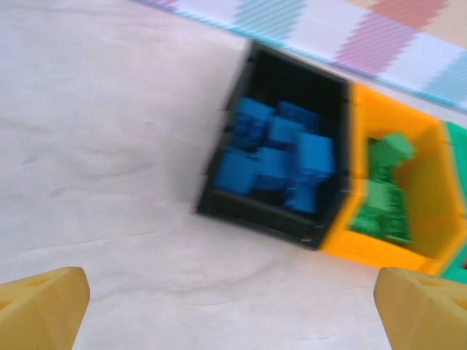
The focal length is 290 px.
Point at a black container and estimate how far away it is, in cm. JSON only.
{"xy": [273, 76], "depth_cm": 31.6}
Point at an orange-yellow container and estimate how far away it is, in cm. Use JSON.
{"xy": [427, 180], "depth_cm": 30.8}
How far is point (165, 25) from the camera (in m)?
0.38
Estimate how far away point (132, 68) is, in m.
0.33
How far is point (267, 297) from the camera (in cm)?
25.8
